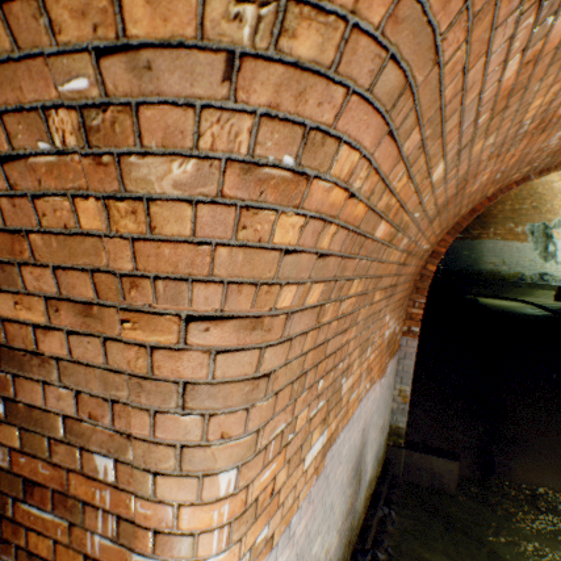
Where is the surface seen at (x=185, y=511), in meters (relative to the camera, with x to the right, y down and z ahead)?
(-0.27, 0.65, 1.13)

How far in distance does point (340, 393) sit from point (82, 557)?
5.15 feet

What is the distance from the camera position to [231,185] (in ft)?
2.94

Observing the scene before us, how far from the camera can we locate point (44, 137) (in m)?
0.91

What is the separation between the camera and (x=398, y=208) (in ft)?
6.38

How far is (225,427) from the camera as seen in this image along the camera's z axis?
1125 mm

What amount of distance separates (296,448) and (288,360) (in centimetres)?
58

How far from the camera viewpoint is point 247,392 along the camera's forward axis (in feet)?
3.78

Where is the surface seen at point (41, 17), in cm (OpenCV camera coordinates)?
(-44, -48, 77)

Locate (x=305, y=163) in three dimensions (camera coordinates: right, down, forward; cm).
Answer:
(5, -25, 95)

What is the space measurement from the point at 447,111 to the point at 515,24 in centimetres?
28

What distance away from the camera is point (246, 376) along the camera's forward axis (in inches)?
44.3

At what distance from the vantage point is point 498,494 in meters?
6.10

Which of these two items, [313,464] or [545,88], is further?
[545,88]

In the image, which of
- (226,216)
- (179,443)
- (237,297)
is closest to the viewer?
(226,216)

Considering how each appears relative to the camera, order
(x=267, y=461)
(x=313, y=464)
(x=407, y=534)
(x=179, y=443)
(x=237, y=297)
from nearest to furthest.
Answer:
(x=237, y=297)
(x=179, y=443)
(x=267, y=461)
(x=313, y=464)
(x=407, y=534)

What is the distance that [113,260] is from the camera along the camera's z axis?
0.99 metres

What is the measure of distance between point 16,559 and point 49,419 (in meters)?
0.62

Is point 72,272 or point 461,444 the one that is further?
point 461,444

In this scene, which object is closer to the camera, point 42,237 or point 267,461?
point 42,237

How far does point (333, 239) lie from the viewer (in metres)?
1.28

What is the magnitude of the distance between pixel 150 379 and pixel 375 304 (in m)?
2.04

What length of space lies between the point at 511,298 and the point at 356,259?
16450 millimetres
